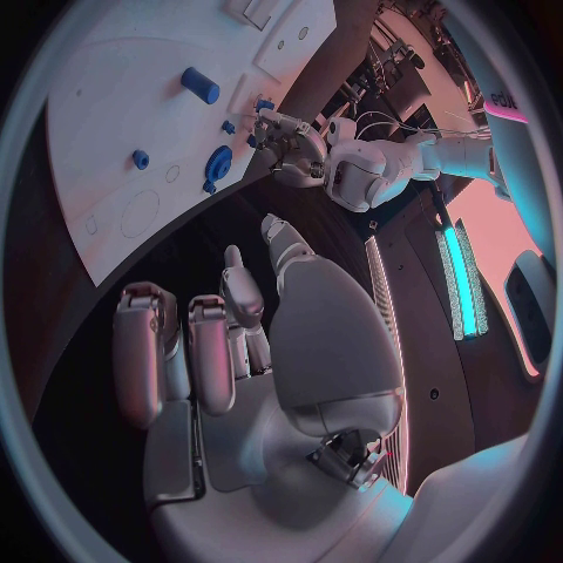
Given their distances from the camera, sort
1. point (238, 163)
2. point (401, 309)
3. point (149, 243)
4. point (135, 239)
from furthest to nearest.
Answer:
point (401, 309) → point (238, 163) → point (149, 243) → point (135, 239)

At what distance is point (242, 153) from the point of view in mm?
301

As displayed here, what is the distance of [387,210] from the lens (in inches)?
90.80

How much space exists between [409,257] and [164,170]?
228.1cm

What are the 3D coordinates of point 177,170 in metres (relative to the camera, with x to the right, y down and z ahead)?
(-0.137, -0.123, 0.174)

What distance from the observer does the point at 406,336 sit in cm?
112.6

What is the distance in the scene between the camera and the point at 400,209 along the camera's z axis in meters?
2.227

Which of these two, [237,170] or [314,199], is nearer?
[237,170]

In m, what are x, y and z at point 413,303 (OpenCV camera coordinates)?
(1.369, 0.176, 1.229)

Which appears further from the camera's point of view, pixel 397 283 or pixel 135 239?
pixel 397 283

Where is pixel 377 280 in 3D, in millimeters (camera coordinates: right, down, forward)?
(1348, -3, 1876)

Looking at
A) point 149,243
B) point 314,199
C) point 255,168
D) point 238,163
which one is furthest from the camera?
point 314,199

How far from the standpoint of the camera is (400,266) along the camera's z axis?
162.5 centimetres

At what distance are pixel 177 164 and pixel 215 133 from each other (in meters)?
0.070

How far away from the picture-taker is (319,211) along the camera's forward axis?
1.664 meters

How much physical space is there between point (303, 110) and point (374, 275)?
2091 mm

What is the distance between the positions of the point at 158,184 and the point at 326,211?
194.7 cm

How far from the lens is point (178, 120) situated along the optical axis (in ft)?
0.388

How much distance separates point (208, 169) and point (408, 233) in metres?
2.546

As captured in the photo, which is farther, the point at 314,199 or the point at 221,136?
the point at 314,199

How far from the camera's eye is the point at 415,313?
1.150 metres

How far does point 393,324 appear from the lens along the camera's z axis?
1.310m

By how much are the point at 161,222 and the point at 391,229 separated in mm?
2943
